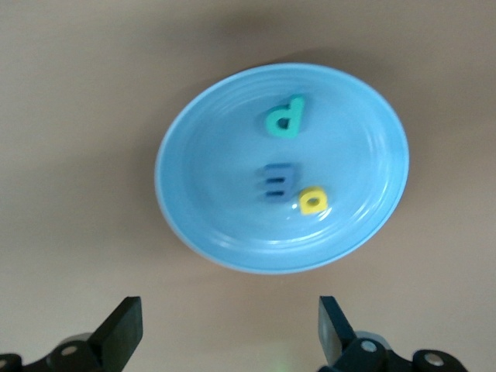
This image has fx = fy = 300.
if the hand moves 10 centimetres straight ahead, does it still fall short of the blue plate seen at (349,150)
Answer:
No
can u tell if the blue plate is left or right of gripper
Answer:
Looks like right.
In the wrist camera, up or down from the end effector centerline, how far is the blue plate? No need to be exact.
Answer:
Just 9 centimetres up.
